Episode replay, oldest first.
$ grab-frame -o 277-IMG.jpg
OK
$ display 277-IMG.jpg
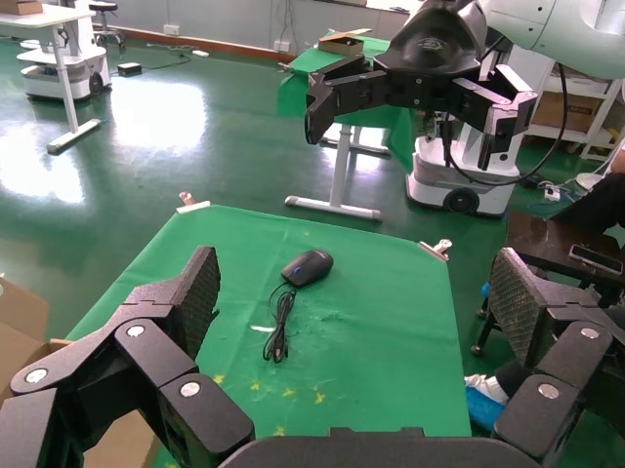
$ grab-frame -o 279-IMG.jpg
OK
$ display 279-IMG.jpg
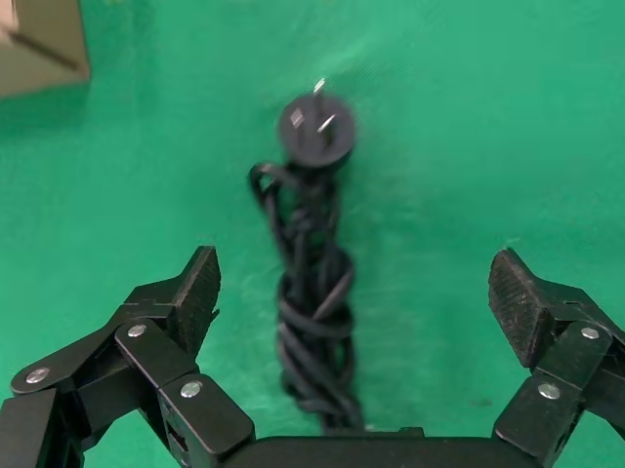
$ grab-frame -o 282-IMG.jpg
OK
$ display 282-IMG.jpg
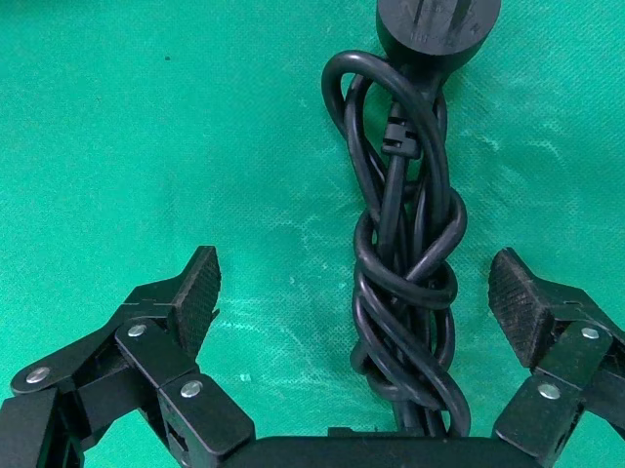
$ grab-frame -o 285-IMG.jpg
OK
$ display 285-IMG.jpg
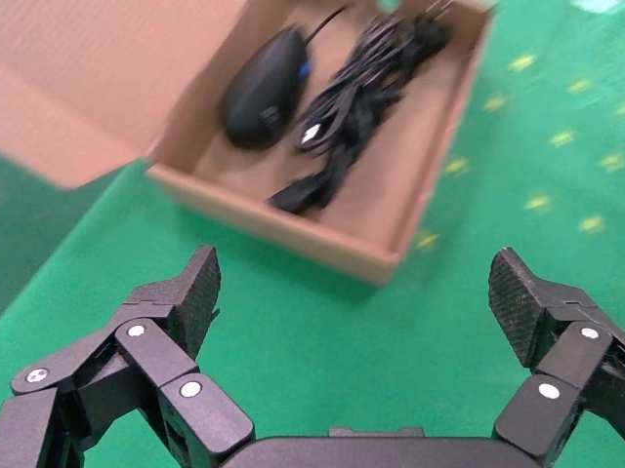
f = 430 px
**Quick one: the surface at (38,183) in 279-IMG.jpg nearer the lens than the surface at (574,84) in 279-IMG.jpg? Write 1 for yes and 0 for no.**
0

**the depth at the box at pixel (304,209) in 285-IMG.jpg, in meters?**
0.31m.

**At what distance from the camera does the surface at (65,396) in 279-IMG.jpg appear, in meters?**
0.09m.

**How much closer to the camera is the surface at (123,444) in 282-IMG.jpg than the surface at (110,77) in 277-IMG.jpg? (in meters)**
3.15m.

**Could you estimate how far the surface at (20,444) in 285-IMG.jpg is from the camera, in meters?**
0.07m.

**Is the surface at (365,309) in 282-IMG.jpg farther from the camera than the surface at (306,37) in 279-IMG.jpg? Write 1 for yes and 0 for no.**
0

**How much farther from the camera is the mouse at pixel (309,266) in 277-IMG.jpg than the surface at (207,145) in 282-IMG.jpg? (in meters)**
0.59m.

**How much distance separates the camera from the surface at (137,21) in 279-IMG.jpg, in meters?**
0.22m.

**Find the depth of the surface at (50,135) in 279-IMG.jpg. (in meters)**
0.23m.

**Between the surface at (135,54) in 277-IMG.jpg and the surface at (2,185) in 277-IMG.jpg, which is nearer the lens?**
The surface at (2,185) in 277-IMG.jpg.

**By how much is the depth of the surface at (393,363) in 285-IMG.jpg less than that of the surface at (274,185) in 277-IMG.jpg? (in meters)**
2.04m.

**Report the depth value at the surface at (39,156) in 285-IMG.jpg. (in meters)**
0.25m.

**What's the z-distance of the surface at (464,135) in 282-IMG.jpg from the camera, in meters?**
0.15m.

